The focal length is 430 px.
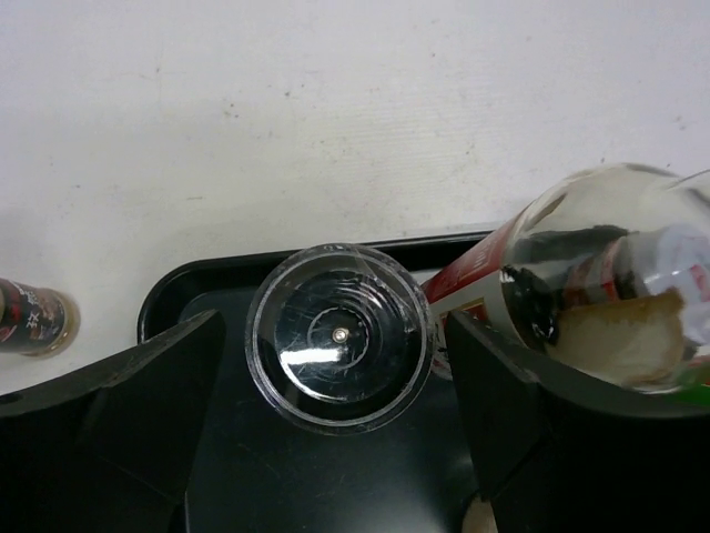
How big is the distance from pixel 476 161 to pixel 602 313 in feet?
0.73

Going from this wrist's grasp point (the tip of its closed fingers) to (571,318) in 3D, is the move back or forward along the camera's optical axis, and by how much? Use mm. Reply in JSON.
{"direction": "back", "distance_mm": 35}

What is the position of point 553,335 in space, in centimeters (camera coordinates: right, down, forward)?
(5.7, 1.7, 11.9)

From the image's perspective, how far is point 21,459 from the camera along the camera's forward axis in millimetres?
61

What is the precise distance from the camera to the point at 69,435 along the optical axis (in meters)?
0.07

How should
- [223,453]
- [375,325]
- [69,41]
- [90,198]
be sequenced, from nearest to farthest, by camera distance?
1. [375,325]
2. [223,453]
3. [90,198]
4. [69,41]

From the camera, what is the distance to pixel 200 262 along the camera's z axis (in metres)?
0.25

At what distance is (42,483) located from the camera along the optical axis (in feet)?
0.21

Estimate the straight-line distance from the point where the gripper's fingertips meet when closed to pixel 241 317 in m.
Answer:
0.14

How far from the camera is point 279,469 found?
25.4 cm

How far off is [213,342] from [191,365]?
21 millimetres

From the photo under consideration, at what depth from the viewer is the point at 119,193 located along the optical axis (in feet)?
0.92

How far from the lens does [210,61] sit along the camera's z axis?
308 millimetres

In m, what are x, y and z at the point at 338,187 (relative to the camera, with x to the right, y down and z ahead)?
(-0.005, -0.058, 0.296)

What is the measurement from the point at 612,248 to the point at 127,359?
0.12 metres

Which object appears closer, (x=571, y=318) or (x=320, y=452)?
(x=571, y=318)

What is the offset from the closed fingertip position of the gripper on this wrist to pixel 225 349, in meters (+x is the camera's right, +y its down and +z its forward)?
(-0.070, 0.030, 0.116)

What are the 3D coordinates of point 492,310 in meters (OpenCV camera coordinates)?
(0.046, 0.012, 0.138)

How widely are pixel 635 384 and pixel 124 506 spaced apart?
12.5 centimetres

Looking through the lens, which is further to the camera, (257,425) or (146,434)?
(257,425)

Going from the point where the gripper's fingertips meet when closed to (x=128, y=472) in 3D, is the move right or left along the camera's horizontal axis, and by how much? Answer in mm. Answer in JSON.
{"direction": "left", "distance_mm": 41}

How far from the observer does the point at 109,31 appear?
307mm

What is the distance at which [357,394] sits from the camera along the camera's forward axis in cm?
14.1

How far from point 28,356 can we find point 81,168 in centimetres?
12.3

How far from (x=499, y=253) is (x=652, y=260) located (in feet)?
0.14

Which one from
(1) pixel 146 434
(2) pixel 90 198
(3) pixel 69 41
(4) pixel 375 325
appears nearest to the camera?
(1) pixel 146 434

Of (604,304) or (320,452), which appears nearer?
(604,304)
